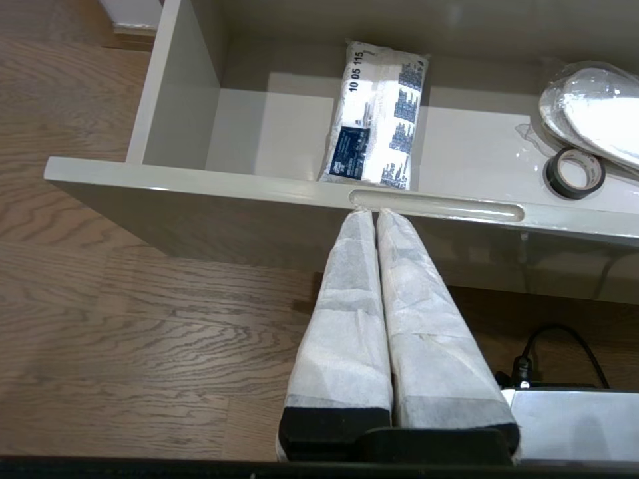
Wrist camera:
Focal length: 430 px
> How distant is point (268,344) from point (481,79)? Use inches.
23.8 in.
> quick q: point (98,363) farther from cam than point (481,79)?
Yep.
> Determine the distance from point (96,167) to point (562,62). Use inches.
21.2 in.
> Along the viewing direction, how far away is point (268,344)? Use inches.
33.9 in.
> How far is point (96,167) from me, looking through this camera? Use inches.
13.0 in.
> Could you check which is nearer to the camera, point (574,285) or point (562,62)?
Point (574,285).
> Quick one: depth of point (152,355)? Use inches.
34.5 in.
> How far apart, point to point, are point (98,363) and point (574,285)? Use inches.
34.1 in.
